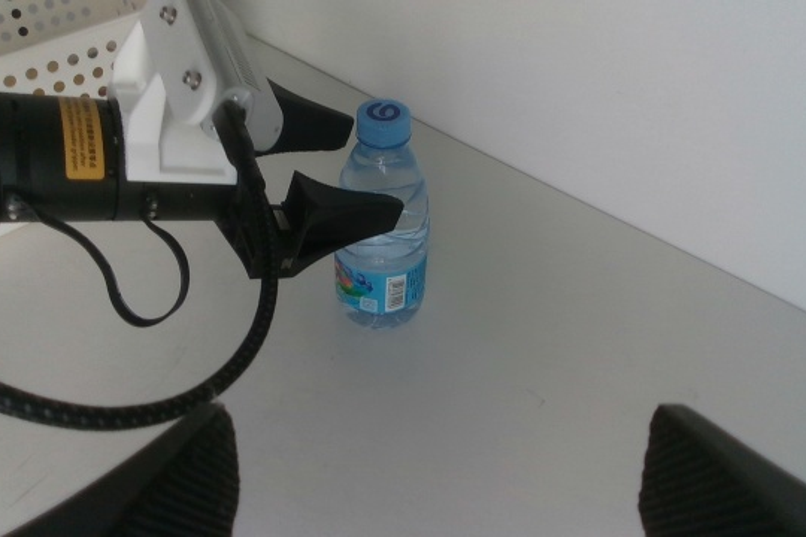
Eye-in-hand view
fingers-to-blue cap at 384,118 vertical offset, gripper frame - Up: 2.0 centimetres.
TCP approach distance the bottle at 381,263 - 31.4 centimetres.
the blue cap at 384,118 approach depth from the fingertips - 29.9 centimetres.
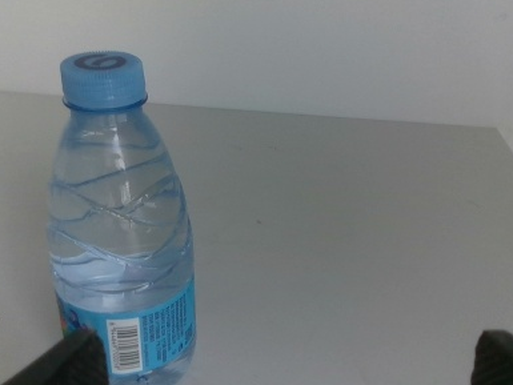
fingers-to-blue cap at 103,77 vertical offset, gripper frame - Up: 4.2 centimetres.
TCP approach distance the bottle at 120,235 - 12.6 centimetres.
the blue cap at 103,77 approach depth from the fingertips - 11.8 centimetres.
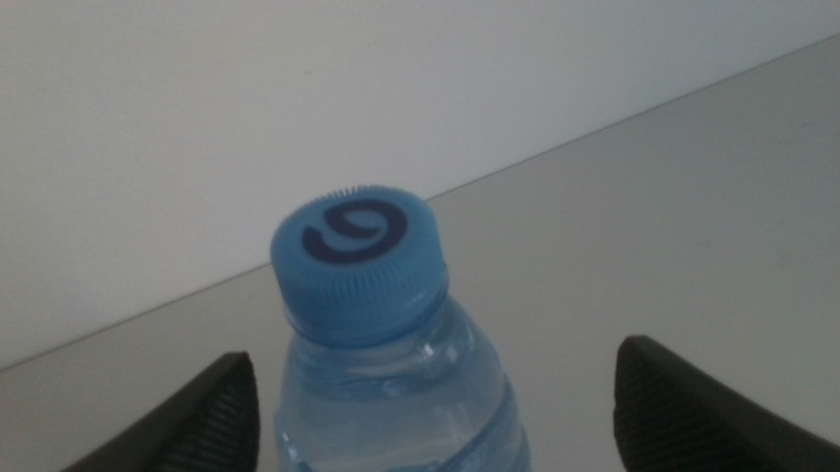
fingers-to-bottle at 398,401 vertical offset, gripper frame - Down: 10.7 centimetres.
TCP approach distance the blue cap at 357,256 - 23.3 centimetres.
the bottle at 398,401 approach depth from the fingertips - 13.4 centimetres.
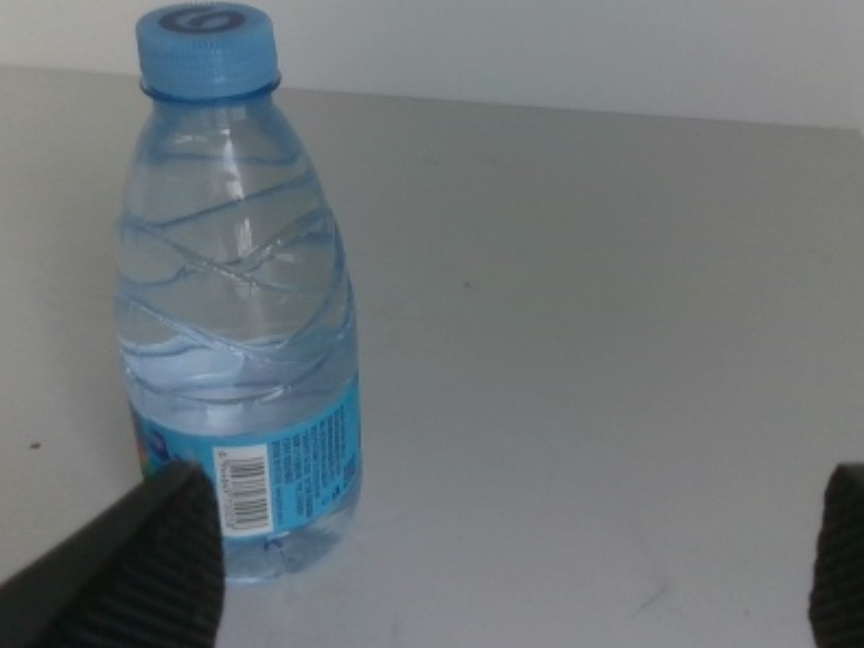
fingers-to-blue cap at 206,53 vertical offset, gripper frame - Up: 4.1 centimetres.
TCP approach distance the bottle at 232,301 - 12.4 centimetres.
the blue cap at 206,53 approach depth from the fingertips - 11.6 centimetres.
